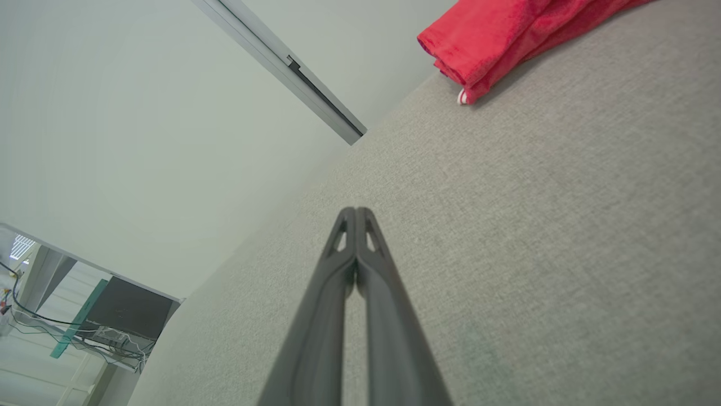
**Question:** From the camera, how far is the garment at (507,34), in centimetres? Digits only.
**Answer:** 21.1

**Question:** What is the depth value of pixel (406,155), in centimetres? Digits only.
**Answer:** 28.4

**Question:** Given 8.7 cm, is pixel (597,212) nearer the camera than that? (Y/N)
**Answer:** N

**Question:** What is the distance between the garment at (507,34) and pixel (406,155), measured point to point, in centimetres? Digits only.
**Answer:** 13.0

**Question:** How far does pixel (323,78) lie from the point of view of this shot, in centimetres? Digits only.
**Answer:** 64.9

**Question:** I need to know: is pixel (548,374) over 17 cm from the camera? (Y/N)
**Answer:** N

